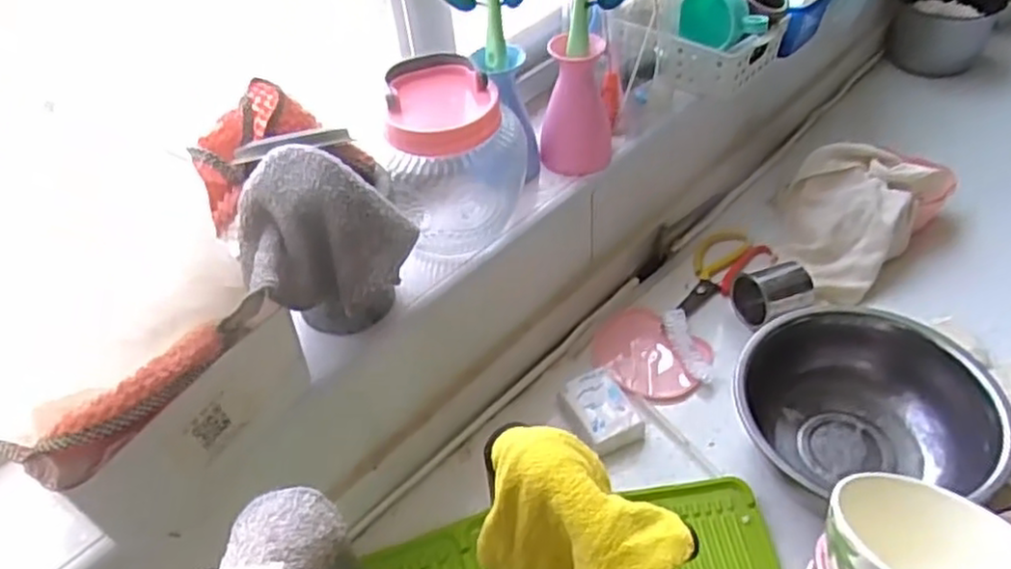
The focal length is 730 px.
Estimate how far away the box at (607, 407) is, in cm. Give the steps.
Edges: (576, 376), (624, 447)
True size ~ 7.8 cm
Size in pixels = sqrt((624 - 576)**2 + (447 - 376)**2) = 86 px
Distance from the camera = focal length * true size / size in pixels = 730 * 7.8 / 86 = 66.2 cm
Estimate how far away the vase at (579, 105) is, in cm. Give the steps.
Edges: (565, 34), (564, 176)
True size ~ 13.0 cm
Size in pixels = sqrt((565 - 564)**2 + (176 - 34)**2) = 142 px
Distance from the camera = focal length * true size / size in pixels = 730 * 13.0 / 142 = 66.8 cm
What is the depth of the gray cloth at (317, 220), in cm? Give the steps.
Edges: (237, 231), (419, 233)
True size ~ 11.5 cm
Size in pixels = sqrt((419 - 237)**2 + (233 - 231)**2) = 182 px
Distance from the camera = focal length * true size / size in pixels = 730 * 11.5 / 182 = 46.1 cm
